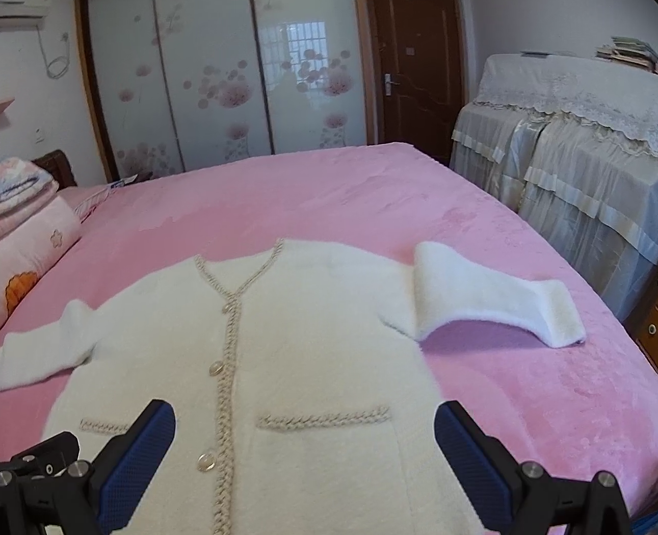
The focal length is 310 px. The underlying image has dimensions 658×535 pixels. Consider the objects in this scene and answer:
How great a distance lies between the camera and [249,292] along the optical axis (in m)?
0.528

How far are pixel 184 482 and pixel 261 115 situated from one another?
2232 millimetres

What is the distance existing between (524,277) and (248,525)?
58.7 centimetres

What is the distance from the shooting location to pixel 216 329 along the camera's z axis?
1.481 ft

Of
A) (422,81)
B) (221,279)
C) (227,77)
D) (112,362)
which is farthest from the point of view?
(422,81)

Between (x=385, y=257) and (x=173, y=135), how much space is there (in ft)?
6.988

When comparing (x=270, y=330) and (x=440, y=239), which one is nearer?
(x=270, y=330)

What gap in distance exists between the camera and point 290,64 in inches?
72.07

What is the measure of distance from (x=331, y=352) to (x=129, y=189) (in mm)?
1626

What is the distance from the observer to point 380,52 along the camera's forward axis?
2.299m

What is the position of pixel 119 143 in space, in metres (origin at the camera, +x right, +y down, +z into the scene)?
(-1.623, -1.066, 1.943)

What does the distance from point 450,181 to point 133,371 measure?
1.044 metres

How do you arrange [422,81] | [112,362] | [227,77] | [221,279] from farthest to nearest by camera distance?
[422,81] > [227,77] > [221,279] > [112,362]

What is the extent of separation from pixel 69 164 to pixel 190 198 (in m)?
1.220

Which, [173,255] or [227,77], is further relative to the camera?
[227,77]

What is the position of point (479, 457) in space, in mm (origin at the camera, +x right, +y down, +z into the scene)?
(46, 53, 71)

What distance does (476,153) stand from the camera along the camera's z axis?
5.503 feet

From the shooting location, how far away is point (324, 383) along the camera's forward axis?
1.169 ft

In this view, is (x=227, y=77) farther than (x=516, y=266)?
Yes

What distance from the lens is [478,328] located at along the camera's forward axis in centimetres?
41.8

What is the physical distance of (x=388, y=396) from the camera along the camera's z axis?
1.095ft

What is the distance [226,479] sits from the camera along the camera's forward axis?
251 mm

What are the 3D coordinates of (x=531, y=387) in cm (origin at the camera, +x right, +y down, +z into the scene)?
(26.7, 14.3, 32.0)
